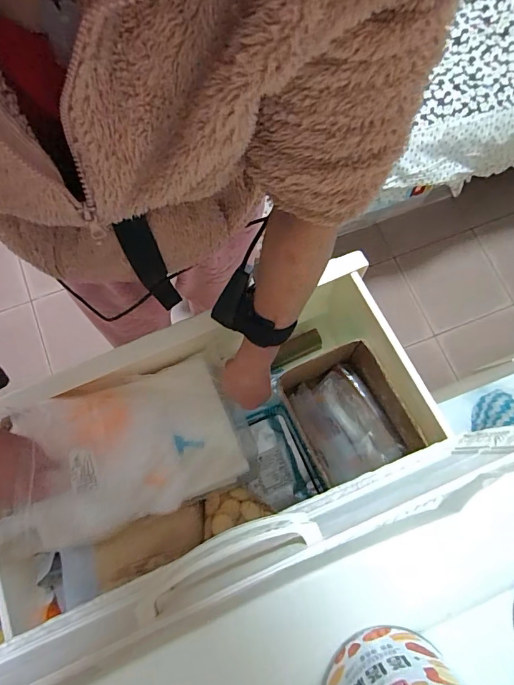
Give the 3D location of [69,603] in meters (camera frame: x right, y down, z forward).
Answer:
(-0.219, 0.304, 0.443)

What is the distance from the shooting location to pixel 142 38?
0.617ft

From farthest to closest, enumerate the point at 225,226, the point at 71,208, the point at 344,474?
the point at 344,474, the point at 225,226, the point at 71,208

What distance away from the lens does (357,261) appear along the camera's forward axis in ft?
1.776

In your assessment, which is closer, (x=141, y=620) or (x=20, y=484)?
(x=141, y=620)

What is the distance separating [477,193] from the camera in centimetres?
140.5

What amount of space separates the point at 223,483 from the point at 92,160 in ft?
1.402

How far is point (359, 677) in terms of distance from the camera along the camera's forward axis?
0.573ft

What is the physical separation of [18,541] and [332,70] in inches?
19.58

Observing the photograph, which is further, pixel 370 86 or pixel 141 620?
pixel 141 620

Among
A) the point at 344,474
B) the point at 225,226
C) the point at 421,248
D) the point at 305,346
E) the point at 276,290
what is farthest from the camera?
the point at 421,248

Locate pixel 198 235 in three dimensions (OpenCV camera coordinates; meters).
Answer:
(-0.062, -0.108, 0.415)

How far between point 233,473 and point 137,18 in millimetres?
487

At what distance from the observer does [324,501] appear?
420 millimetres

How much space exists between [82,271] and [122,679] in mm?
337

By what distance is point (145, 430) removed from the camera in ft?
1.671

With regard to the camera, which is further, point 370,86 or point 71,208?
point 71,208

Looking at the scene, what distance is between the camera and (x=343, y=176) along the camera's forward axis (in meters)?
0.268

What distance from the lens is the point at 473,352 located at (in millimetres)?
1302

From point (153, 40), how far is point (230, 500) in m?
0.482

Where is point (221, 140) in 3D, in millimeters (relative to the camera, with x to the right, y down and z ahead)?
(-20, -105, 216)

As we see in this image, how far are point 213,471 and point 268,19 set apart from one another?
48.6 centimetres

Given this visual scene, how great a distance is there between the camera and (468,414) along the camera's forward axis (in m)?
0.575
